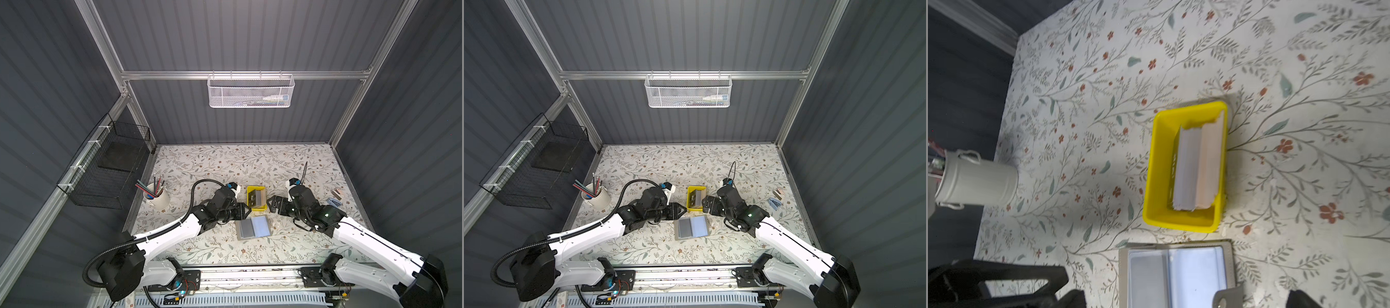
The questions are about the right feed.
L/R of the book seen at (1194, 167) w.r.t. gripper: right
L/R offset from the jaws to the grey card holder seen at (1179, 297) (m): left 0.007
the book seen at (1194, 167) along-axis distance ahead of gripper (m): 0.145
